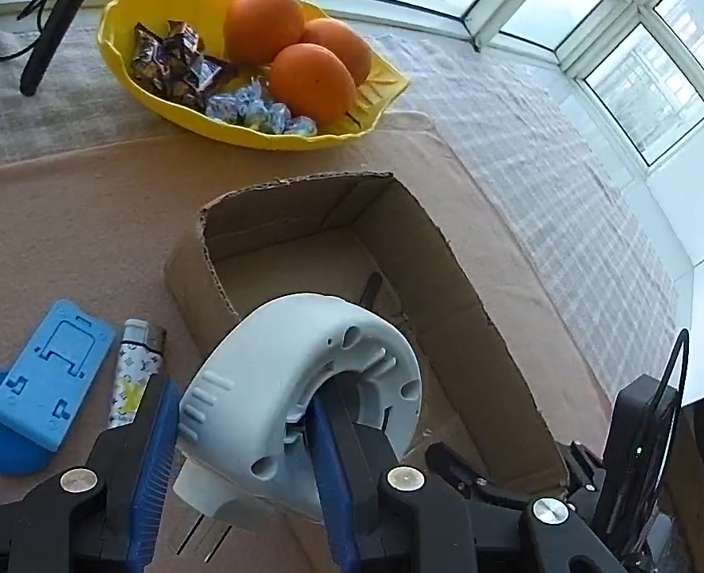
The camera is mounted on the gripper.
which one is more distant pixel column 338, row 94 or pixel column 65, row 189
Answer: pixel column 338, row 94
What distance separates pixel column 289, row 32 from the camera in inches? Roughly is fine. Number only.
Answer: 15
Please identify which of pixel column 86, row 253 and pixel column 319, row 97 is nearest the camera.
Answer: pixel column 86, row 253
Measure pixel column 93, row 160 to pixel column 338, row 94, straight line. Use inches. Roughly is fine. Number only.
Answer: 8
what depth is pixel column 93, row 160 at
Use inches. Roughly is fine. Number only.
Answer: 11
